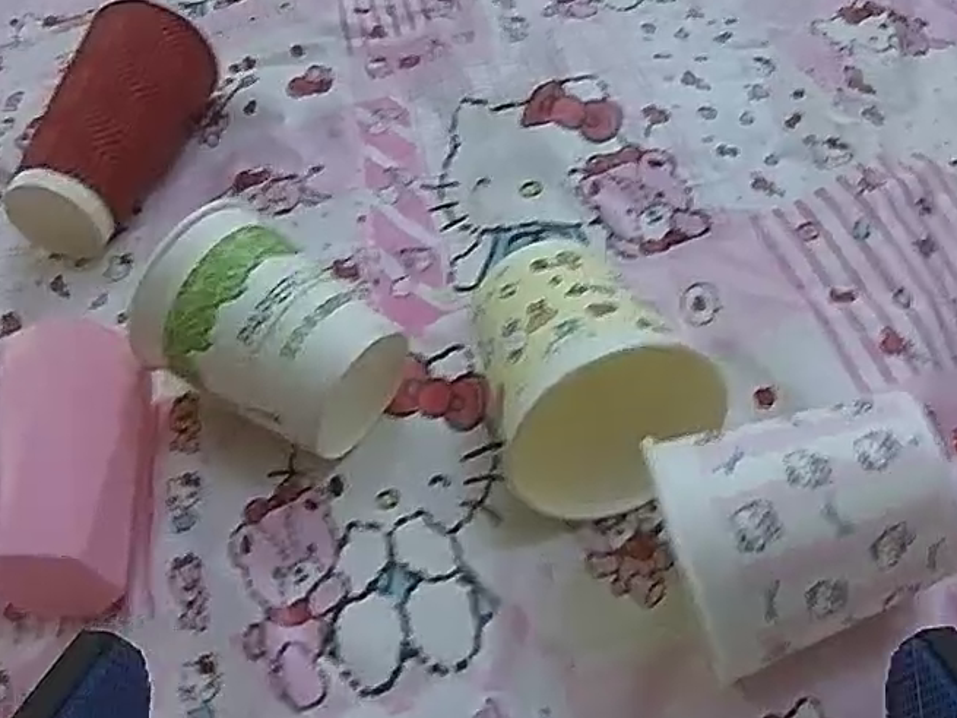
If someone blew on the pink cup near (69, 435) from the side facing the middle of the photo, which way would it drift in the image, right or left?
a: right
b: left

b

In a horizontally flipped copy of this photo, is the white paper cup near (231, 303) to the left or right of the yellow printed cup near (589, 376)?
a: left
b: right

b

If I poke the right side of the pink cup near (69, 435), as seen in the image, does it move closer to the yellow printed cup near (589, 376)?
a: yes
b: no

b

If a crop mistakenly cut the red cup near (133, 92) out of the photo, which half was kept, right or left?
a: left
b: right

b

